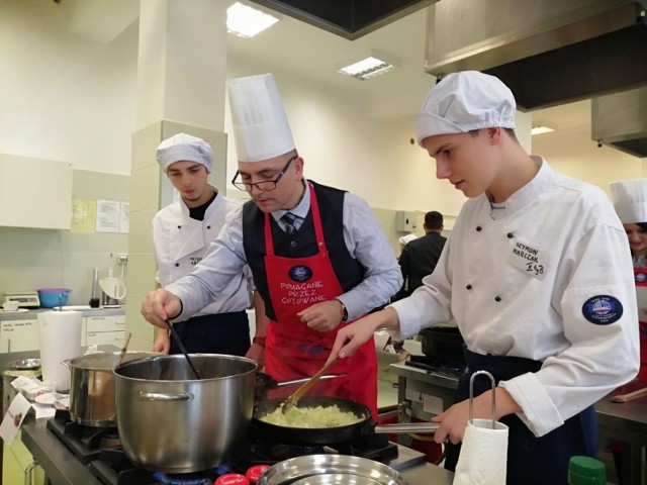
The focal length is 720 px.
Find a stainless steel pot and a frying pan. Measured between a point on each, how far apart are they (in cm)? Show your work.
Stainless steel pot: pixel (184, 410), depth ≈ 158.4 cm
Frying pan: pixel (329, 432), depth ≈ 172.7 cm
Offset in the image plane ≈ 33.2 cm
Depth offset = 172.7 - 158.4 = 14.3 cm
Total distance = sqrt(offset in the image plane^2 + depth offset^2) = sqrt(33.2^2 + 14.3^2) = 36.1 cm
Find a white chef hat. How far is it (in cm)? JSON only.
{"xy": [465, 105], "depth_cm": 185.5}
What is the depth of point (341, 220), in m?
2.536
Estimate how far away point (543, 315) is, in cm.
184.1
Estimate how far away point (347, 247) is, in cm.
252.2
